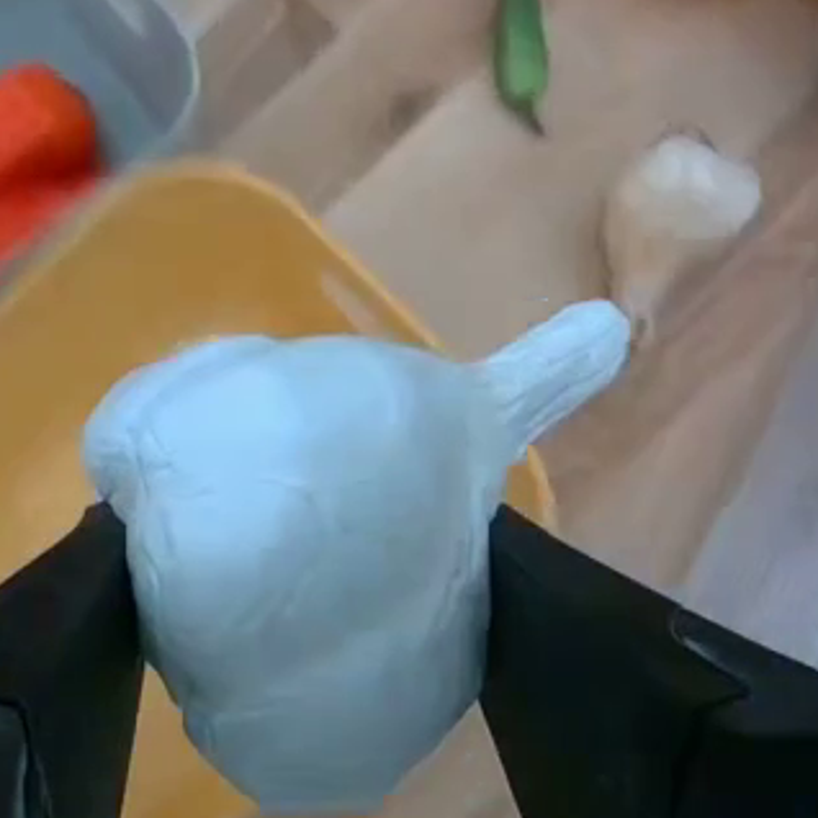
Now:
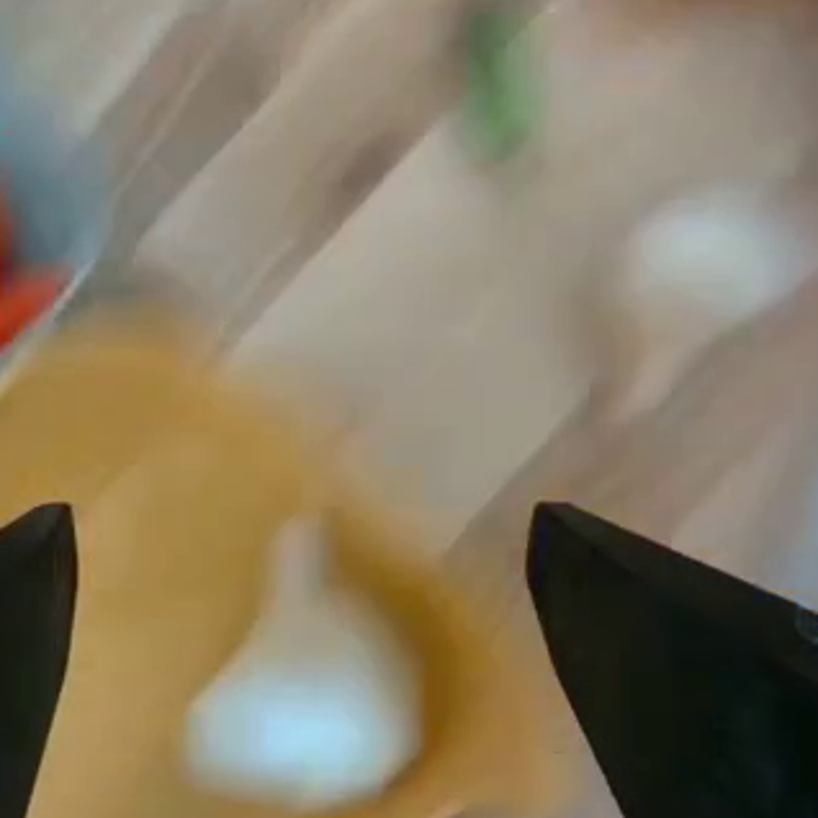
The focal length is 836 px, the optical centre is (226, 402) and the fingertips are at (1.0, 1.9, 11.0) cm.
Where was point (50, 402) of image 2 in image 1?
[144, 232]
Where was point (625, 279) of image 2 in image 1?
[618, 211]
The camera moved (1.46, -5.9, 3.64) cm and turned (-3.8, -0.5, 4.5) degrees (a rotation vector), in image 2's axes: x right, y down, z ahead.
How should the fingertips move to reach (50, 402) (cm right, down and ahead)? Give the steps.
In image 1: (144, 232)
Lens distortion: small
With the camera's turn undone = (144, 232) rotated by (3.8, 0.5, -4.5) degrees = (135, 180)
Shift in y = 180 - 402 = -222 px
Pixels from centre = 180 - 402 = -222 px
Depth = (focal length * move down - pixels from centre * move ahead) / shift = (836 * (-5.9) - (-222) * 3.64) / (-222) = (-4932.4 - (-808.08)) / (-222) = -4124.32 / (-222) = 18.6 cm
Right of the camera = (x - centre x) * depth / focal length = (50 - 226) * 18.6 / 836 = -3.9 cm
Down from the camera = (y - centre y) * depth / focal length = (402 - 402) * 18.6 / 836 = 0.0 cm
From the fingertips = (right, down, depth) - fingertips = (-3.9, 0.0, 18.6) - (1.0, 1.9, 11.0) = (-4.9, -1.9, 7.6) cm
Between the fingers? no
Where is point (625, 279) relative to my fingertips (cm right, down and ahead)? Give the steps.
In image 1: (618, 211)
Lens distortion: small
With the camera's turn undone = (618, 211) rotated by (3.8, 0.5, -4.5) degrees = (616, 119)
Shift in y = 119 - 279 = -160 px
Pixels from centre = 119 - 402 = -283 px
Depth = (focal length * move down - pixels from centre * move ahead) / shift = (836 * (-5.9) - (-283) * 3.64) / (-160) = (-4932.4 - (-1030.12)) / (-160) = -3902.28 / (-160) = 24.4 cm
Right of the camera = (x - centre x) * depth / focal length = (625 - 226) * 24.4 / 836 = 11.6 cm
Down from the camera = (y - centre y) * depth / focal length = (279 - 402) * 24.4 / 836 = -3.6 cm
From the fingertips = (right, down, depth) - fingertips = (11.6, -3.6, 24.4) - (1.0, 1.9, 11.0) = (10.6, -5.5, 13.4) cm
Between the fingers? no
